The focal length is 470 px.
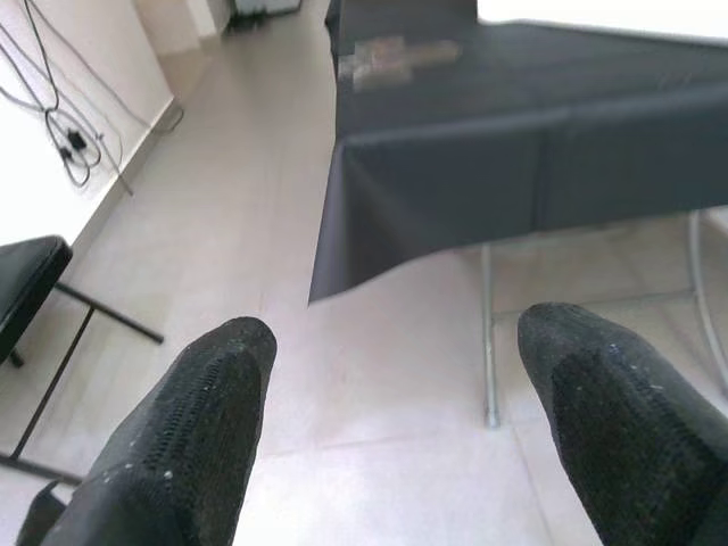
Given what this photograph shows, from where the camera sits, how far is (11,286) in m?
0.884

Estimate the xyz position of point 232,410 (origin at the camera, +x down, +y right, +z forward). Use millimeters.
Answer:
(23, -22, 76)

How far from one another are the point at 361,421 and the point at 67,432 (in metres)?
0.680

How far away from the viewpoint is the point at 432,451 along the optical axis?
0.893m

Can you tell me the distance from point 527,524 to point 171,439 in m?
0.875

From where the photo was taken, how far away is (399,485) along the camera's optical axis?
854mm

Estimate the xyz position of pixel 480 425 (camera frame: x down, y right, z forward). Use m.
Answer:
(0.308, 0.225, 0.918)

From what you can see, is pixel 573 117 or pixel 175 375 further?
pixel 573 117

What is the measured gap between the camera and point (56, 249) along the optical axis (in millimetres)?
960

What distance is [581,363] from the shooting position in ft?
0.256

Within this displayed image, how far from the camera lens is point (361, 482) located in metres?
0.868

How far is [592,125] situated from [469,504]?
2.213 feet

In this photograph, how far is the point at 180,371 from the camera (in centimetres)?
7.7

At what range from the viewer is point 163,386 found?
78mm

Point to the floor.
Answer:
(375, 342)

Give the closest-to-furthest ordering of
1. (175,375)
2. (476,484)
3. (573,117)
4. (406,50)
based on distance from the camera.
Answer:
(175,375) → (573,117) → (406,50) → (476,484)

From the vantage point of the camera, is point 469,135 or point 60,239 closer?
point 469,135
